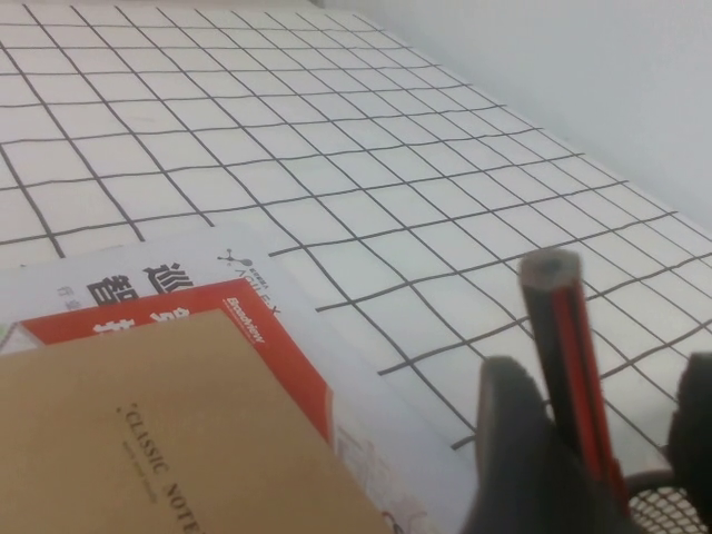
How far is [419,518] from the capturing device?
22.4 centimetres

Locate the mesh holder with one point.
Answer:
[659,506]

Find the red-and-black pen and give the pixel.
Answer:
(562, 323)

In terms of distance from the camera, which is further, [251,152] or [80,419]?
[251,152]

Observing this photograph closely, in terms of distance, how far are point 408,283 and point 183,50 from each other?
0.330m

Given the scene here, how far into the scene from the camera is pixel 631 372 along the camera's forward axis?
13.91 inches

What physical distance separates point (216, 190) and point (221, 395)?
0.627ft

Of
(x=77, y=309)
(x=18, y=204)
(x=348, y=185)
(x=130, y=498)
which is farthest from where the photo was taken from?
(x=348, y=185)

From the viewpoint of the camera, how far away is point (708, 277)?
1.518ft

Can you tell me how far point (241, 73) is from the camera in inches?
22.17

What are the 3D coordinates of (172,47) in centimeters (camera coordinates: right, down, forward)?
(-14.8, -19.4, 57.5)

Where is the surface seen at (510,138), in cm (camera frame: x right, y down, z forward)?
(14.2, -11.9, 58.8)

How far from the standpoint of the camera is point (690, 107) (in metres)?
0.526

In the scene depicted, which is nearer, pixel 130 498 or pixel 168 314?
pixel 130 498

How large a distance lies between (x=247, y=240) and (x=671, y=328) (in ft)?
0.828

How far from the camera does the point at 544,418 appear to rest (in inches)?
3.56

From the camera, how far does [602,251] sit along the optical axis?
45.7 centimetres

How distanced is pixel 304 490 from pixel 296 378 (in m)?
0.055

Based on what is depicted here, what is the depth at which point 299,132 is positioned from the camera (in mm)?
496
